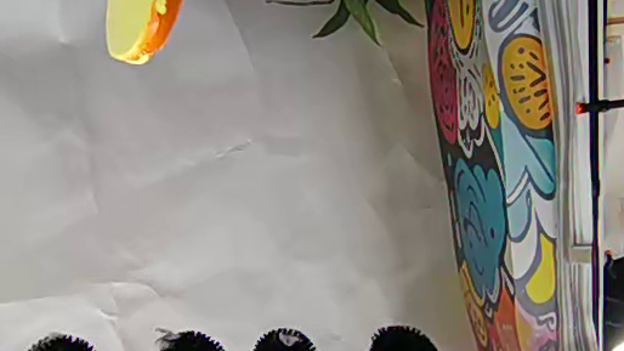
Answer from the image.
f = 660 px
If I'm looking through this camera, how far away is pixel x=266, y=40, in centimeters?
98.5cm

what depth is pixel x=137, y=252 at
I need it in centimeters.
84.7cm

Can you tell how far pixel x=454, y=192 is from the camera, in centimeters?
121.7cm

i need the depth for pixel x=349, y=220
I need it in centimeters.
102.1cm

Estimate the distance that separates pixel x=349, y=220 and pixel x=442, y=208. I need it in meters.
0.229m

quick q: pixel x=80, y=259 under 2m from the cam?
yes

